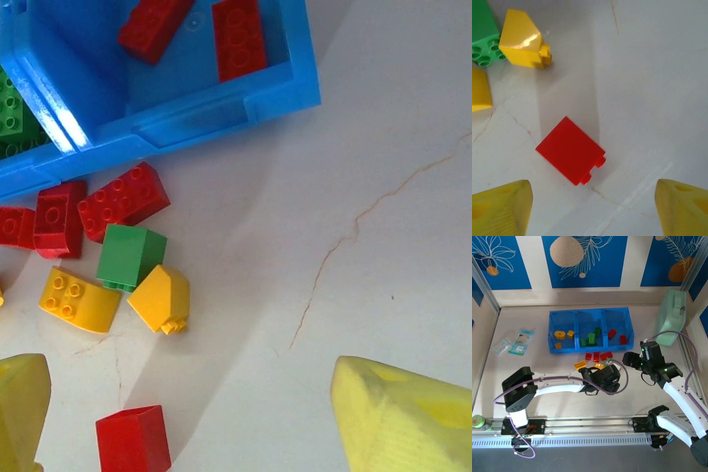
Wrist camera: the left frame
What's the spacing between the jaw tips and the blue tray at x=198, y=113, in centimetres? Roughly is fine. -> Close to 17 cm.
